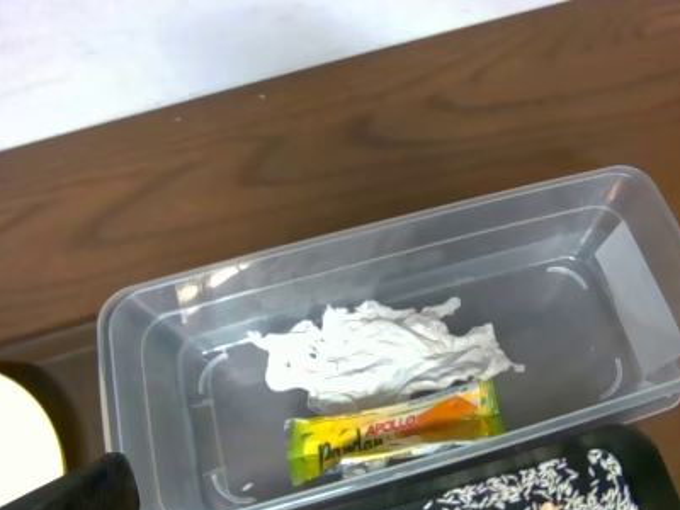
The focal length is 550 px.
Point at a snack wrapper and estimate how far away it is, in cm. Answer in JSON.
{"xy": [453, 417], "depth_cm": 34.8}
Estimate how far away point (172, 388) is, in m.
0.338
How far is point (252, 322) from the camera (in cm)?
36.5
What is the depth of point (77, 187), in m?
0.441
